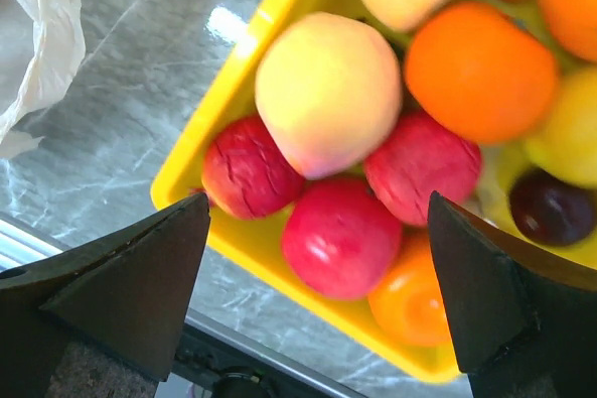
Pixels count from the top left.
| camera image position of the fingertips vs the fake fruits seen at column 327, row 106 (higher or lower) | lower |
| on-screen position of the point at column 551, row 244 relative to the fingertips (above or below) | below |
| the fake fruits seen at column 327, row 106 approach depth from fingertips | 0.055 meters |
